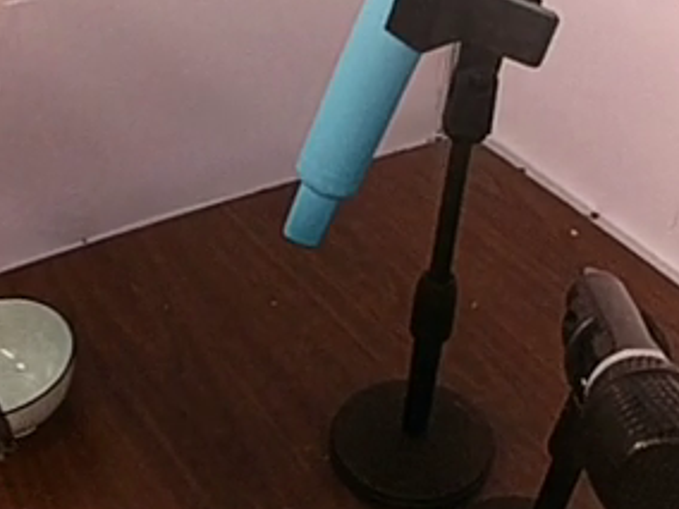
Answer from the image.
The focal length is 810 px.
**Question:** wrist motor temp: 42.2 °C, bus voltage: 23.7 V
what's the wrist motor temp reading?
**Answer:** The wrist motor temp is 42.2 °C.

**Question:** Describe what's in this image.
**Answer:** A light blue cylindrical object is held at an angle on a black stand with a round base, on a dark brown wood-look surface by pale walls, with a pale bowl at the left and a black device at the lower right.

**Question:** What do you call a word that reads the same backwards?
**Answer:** A palindrome.

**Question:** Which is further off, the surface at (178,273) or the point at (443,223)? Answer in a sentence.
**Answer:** The surface at (178,273) is further.

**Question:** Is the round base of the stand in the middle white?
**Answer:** No, it's black.

